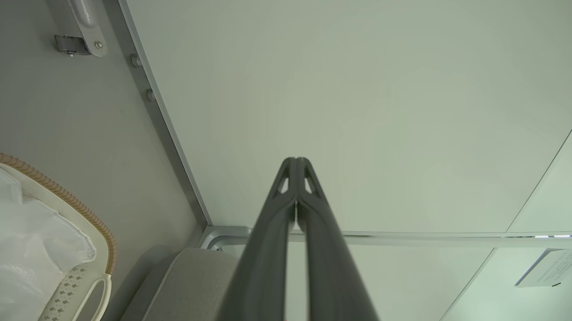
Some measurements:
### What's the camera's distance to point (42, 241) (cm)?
Around 33.5 cm.

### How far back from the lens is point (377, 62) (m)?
Around 0.481 m.

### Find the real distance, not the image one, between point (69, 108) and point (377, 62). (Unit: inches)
Around 25.9 in.

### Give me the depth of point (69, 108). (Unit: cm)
Around 44.8 cm.

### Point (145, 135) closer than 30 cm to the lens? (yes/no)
No.

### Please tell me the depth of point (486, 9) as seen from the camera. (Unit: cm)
Around 38.8 cm.

